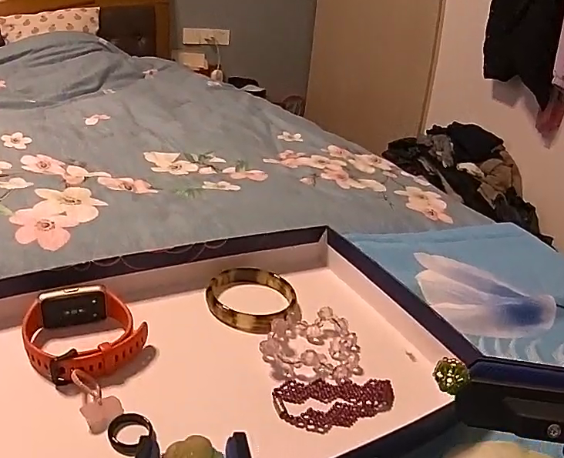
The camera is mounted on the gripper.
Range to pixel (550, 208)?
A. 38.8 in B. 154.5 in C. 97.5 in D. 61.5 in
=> D. 61.5 in
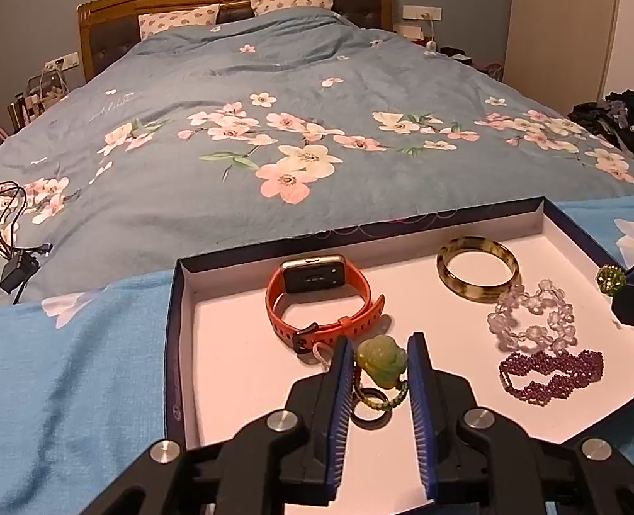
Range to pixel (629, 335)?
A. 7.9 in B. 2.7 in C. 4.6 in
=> A. 7.9 in
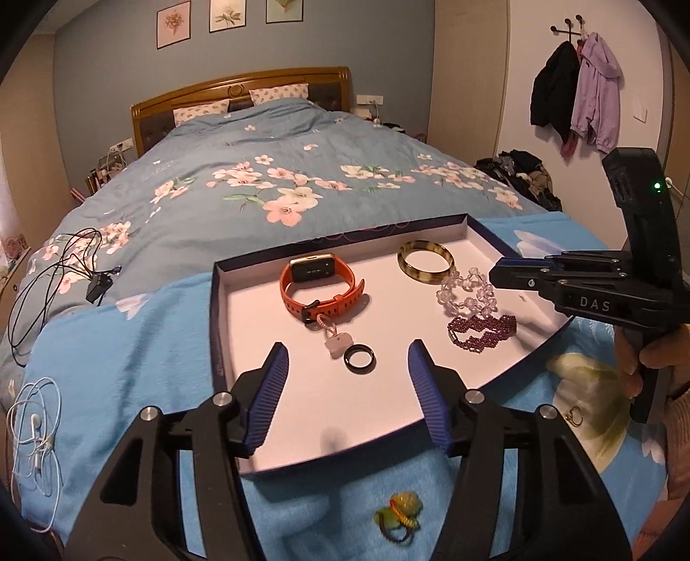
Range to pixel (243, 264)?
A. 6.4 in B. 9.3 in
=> B. 9.3 in
